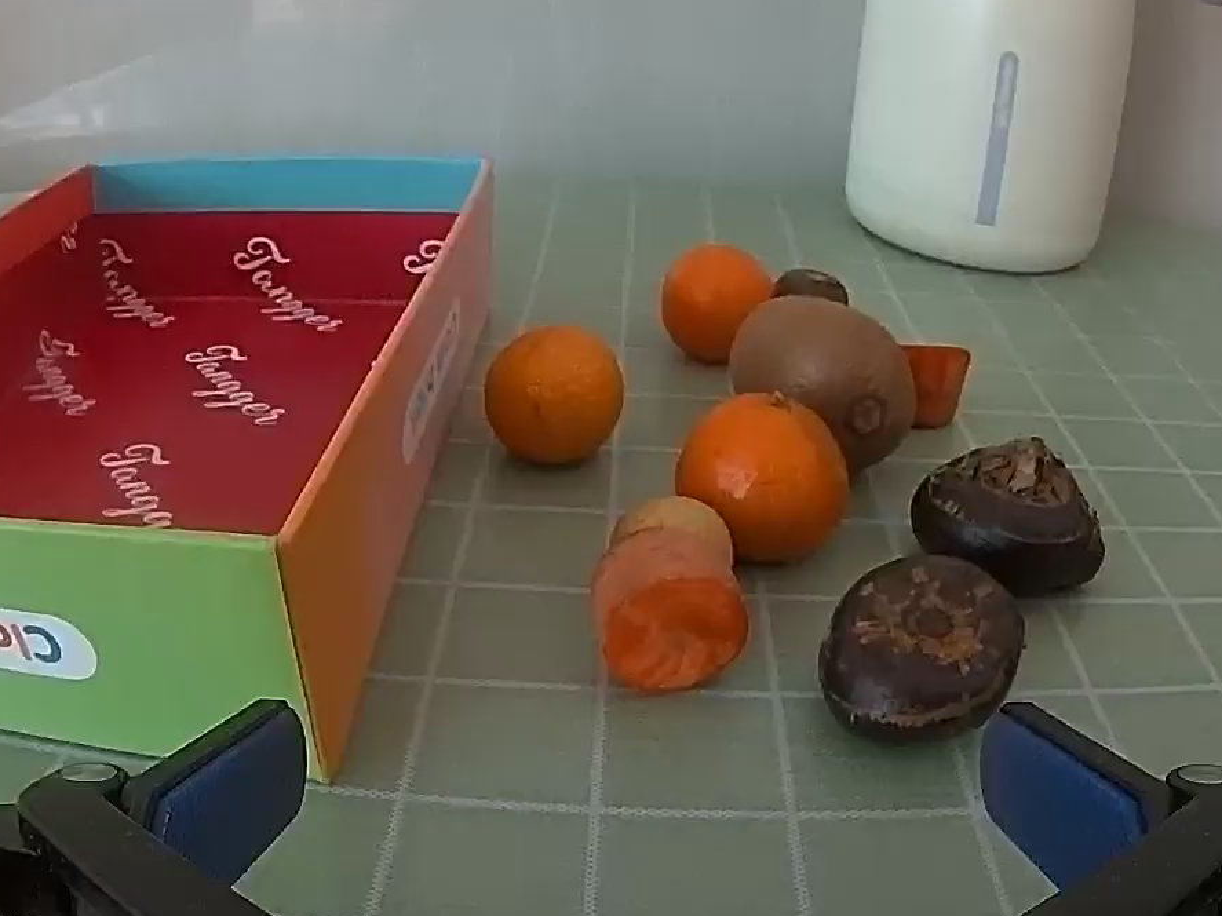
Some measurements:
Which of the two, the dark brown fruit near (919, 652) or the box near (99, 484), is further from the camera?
box

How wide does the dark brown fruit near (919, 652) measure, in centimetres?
3.8

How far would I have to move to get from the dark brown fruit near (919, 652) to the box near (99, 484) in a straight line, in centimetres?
21.8

